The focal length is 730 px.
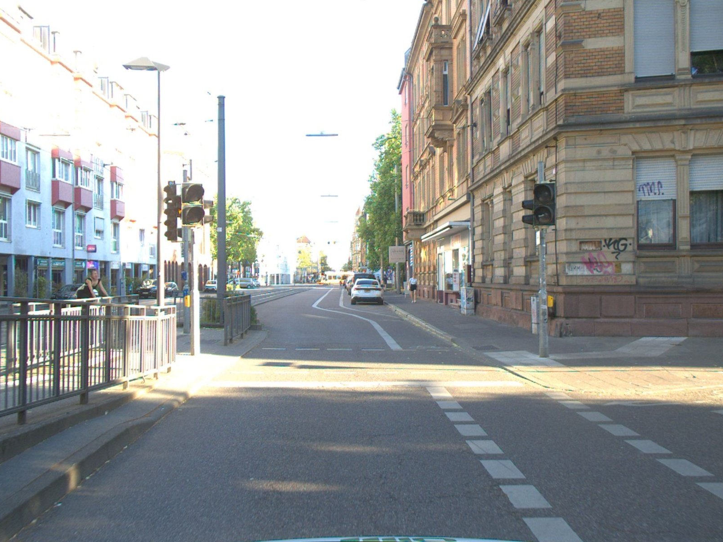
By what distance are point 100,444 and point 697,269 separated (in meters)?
14.6

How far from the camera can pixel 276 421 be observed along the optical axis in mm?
7531

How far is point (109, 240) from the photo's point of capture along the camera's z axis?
2419 inches

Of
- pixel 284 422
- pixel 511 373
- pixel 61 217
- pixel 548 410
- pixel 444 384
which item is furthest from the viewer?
pixel 61 217

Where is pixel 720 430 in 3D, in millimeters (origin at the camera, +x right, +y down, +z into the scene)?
(3417, 1442, 6947)

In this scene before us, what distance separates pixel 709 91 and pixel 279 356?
1109cm

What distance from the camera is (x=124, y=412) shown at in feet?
24.9

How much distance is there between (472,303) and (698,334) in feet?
39.1

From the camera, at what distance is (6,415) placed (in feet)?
17.6

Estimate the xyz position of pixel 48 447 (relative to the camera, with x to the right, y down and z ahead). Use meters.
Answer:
(-2.44, 1.31, 5.69)

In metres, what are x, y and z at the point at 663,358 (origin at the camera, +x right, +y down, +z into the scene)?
(5.19, 1.44, 12.58)

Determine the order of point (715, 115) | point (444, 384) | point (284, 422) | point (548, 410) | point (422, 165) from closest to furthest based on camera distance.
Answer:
point (284, 422)
point (548, 410)
point (444, 384)
point (715, 115)
point (422, 165)

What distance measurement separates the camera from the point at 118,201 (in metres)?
62.2

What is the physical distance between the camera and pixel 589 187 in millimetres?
17035

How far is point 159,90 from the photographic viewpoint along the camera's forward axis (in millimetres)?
10985

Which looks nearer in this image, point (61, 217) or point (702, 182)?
point (702, 182)

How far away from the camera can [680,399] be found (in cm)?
873

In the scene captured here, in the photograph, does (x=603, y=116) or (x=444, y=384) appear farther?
(x=603, y=116)

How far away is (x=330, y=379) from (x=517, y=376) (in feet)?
9.26

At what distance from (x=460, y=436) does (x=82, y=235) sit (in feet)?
176

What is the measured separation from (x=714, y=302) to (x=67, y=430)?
14.6 m

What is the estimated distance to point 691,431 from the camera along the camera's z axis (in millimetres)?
6996

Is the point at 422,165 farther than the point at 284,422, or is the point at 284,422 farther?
the point at 422,165
